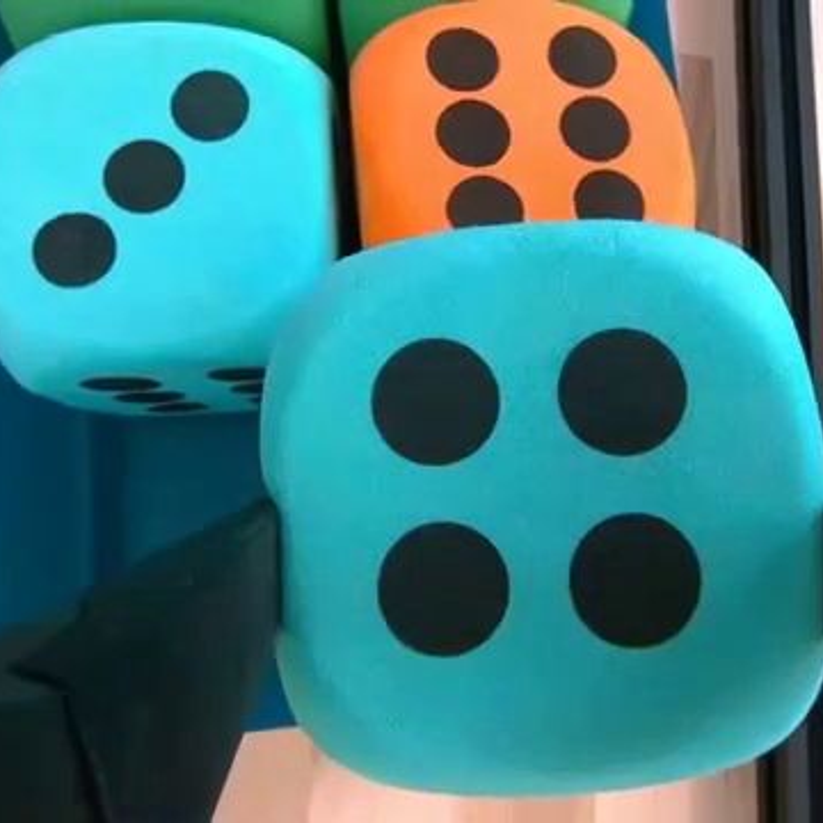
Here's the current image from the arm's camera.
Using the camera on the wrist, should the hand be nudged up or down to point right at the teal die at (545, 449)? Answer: Up.
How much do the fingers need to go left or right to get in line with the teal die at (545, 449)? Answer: Left by 0.4 cm.
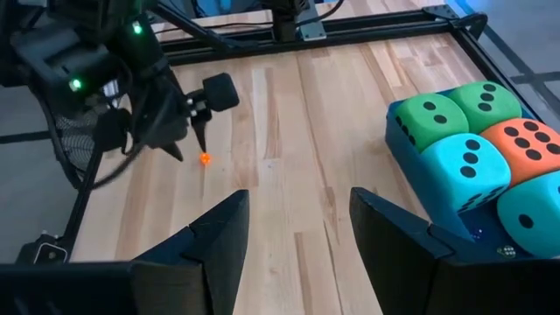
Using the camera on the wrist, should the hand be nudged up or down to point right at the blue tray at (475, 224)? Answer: Down.
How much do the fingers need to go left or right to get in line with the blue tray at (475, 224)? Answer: Right by 25.1 cm.
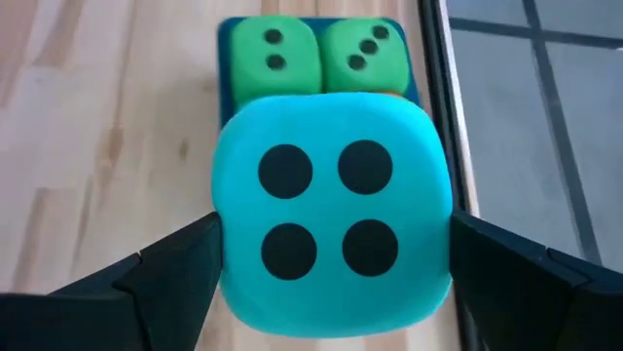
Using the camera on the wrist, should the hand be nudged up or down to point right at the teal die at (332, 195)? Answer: Up.
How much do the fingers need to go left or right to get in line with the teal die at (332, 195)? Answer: Left by 0.4 cm.
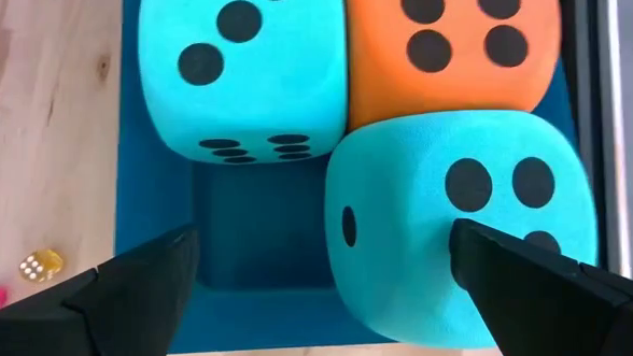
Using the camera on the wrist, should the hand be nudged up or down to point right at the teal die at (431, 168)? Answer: Up.
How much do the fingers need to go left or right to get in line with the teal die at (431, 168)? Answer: Right by 3.2 cm.
